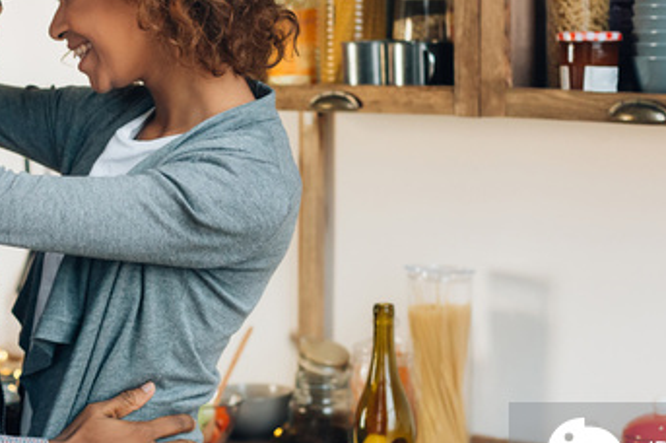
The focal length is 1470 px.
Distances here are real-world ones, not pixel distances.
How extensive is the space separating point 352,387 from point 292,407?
139mm

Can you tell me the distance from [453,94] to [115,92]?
515 millimetres

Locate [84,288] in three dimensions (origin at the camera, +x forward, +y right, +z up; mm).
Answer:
(1579, -269, -73)

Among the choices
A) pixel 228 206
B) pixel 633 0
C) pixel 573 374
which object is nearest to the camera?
pixel 228 206

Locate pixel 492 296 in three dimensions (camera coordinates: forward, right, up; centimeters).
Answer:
(247, 26, -12)

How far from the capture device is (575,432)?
238cm

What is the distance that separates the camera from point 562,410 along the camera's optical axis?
7.92ft

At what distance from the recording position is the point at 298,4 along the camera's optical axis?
234 cm

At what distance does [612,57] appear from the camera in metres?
1.98

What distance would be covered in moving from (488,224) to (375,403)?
1.74 feet

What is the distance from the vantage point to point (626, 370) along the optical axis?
235cm

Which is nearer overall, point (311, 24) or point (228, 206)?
point (228, 206)

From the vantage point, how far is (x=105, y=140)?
1.78 m

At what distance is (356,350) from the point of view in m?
2.43

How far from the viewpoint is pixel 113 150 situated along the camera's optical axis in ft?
5.64

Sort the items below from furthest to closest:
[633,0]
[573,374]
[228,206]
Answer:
1. [573,374]
2. [633,0]
3. [228,206]

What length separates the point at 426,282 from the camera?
7.84 ft

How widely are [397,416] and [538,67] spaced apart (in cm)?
53

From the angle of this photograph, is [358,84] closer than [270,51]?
No

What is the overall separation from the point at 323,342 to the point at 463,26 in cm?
72

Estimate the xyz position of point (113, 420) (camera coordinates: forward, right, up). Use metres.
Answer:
(1.54, -0.23, -0.21)

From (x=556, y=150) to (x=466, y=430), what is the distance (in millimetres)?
473

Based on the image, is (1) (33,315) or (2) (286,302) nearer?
(1) (33,315)
